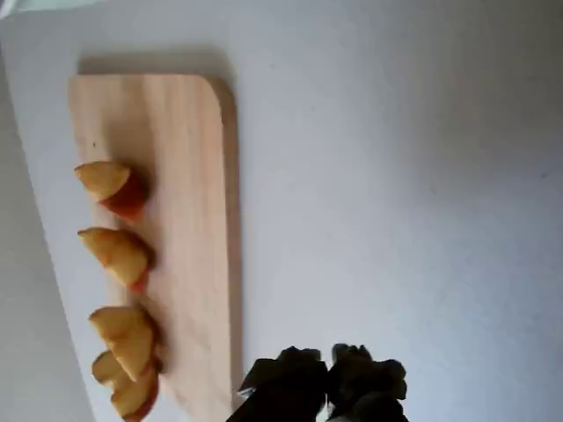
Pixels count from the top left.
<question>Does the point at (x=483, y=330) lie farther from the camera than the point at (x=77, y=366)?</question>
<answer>no</answer>
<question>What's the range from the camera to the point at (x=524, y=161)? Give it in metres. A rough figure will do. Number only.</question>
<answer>0.06</answer>
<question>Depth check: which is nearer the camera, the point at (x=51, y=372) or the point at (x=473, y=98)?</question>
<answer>point at (x=473, y=98)</answer>
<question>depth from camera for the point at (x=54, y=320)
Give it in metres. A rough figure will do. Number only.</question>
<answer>0.44</answer>
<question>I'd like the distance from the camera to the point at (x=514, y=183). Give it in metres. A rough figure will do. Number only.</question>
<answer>0.06</answer>
